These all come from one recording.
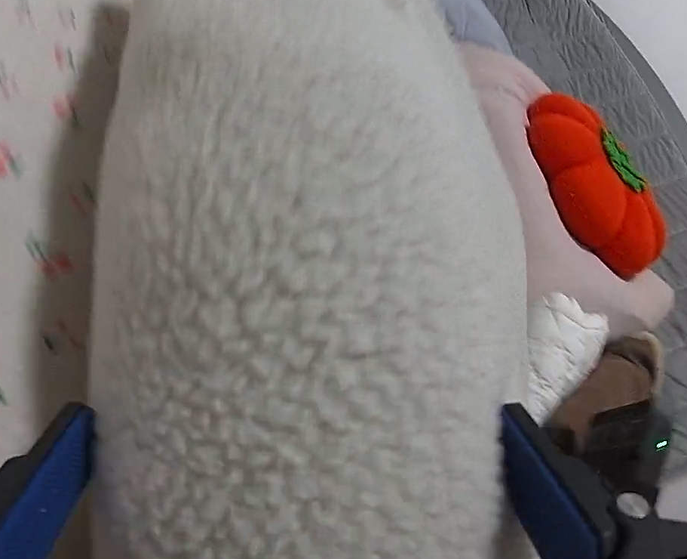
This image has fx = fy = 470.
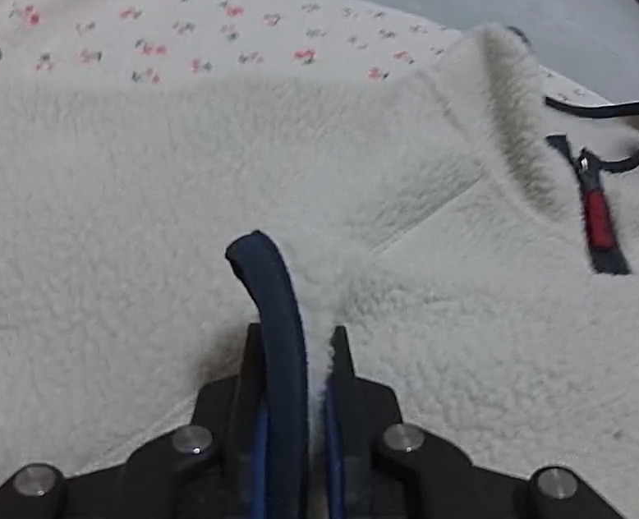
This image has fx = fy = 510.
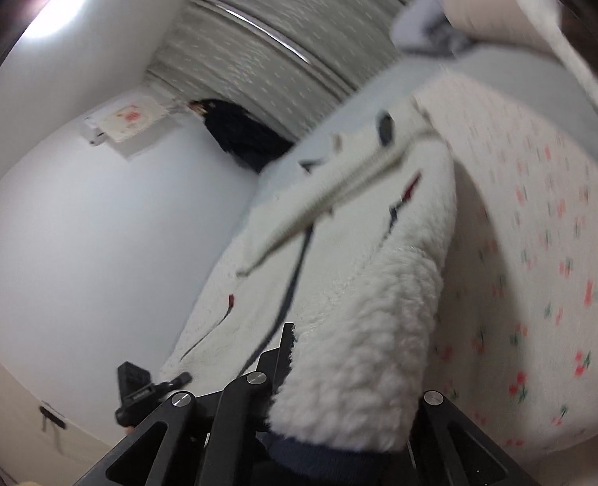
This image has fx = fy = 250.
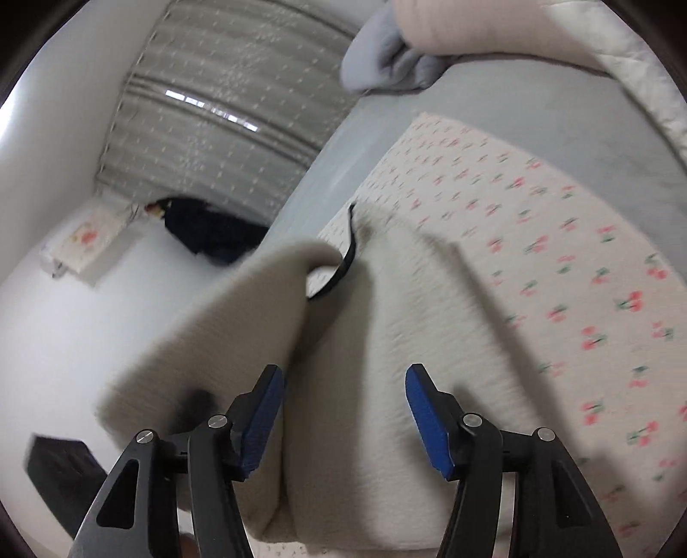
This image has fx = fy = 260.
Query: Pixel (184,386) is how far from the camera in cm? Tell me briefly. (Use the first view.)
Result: The depth of pixel (184,386) is 8.5 cm.
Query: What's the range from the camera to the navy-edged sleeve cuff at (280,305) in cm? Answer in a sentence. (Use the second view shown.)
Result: The navy-edged sleeve cuff at (280,305) is at a depth of 11.1 cm.
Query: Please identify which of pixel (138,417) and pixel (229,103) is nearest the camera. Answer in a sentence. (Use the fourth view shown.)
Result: Of pixel (138,417) and pixel (229,103), the one in front from the camera's view is pixel (138,417).
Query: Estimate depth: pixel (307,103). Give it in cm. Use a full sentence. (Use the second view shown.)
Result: The distance from the camera to pixel (307,103) comes out to 23.2 cm.
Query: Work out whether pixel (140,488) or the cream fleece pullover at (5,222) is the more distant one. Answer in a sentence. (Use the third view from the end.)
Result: Between pixel (140,488) and the cream fleece pullover at (5,222), the one lying at greater depth is the cream fleece pullover at (5,222).
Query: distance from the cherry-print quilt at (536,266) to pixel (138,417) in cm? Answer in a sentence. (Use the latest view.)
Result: Measured point to point, the cherry-print quilt at (536,266) and pixel (138,417) are 25.8 cm apart.
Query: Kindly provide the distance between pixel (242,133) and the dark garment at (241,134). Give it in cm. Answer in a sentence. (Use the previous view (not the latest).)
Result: The dark garment at (241,134) lies at a distance from pixel (242,133) of about 1.4 cm.
